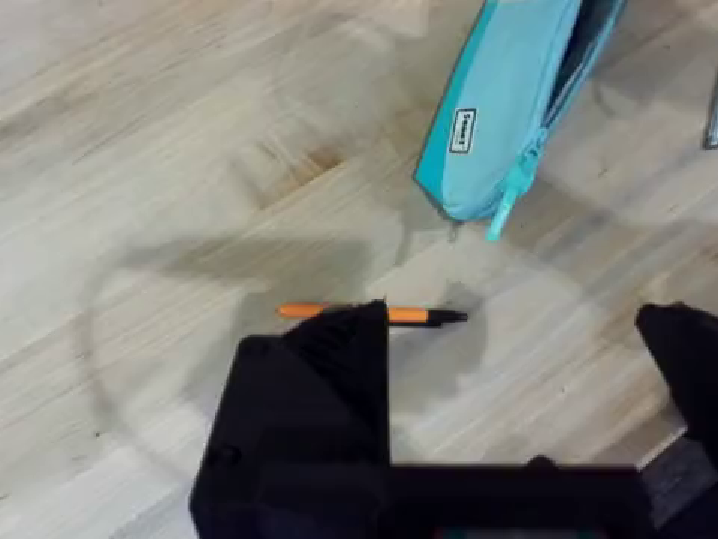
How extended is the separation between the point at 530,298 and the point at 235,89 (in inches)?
11.21

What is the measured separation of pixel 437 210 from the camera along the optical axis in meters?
0.435

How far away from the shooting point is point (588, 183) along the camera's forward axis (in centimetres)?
46.1

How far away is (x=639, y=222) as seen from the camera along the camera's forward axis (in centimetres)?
47.0

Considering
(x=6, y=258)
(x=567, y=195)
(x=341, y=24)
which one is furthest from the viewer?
(x=567, y=195)

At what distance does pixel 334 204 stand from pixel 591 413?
11.08 inches

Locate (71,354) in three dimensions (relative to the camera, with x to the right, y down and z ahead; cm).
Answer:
(-19.6, 5.8, 38.4)

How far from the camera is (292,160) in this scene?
41.5 cm

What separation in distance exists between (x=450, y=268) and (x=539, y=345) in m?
0.101

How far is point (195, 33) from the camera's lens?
0.405 m

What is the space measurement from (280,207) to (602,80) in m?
0.301

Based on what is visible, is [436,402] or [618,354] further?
[618,354]

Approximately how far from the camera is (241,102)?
1.344ft

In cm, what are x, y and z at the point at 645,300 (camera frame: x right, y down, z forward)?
(25.4, 2.7, 46.9)

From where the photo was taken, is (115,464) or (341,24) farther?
(341,24)

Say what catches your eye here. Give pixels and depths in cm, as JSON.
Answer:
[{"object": "bag", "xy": [516, 98], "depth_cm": 35.8}]

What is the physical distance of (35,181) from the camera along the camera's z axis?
0.383 m

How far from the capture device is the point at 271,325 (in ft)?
1.340
